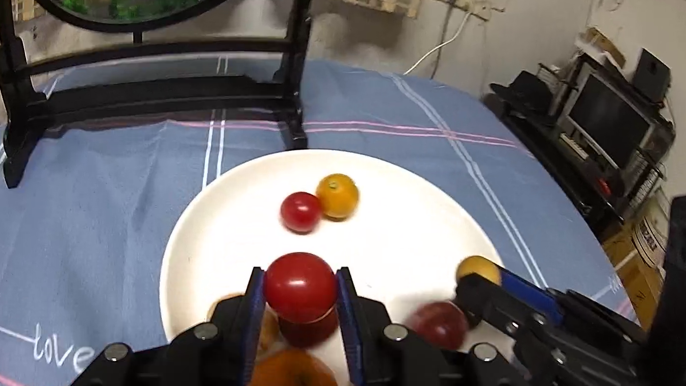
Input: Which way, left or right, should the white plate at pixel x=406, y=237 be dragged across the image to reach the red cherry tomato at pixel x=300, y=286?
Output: left
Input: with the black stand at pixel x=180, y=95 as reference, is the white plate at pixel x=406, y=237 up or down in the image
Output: down
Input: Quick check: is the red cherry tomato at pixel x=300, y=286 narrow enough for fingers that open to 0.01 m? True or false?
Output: false
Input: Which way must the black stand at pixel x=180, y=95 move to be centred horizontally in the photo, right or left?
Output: right
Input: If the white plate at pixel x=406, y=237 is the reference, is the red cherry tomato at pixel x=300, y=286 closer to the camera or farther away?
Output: closer
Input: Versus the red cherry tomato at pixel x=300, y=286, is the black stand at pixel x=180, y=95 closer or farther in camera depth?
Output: farther
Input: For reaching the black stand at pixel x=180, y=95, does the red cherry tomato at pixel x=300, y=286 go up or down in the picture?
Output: up
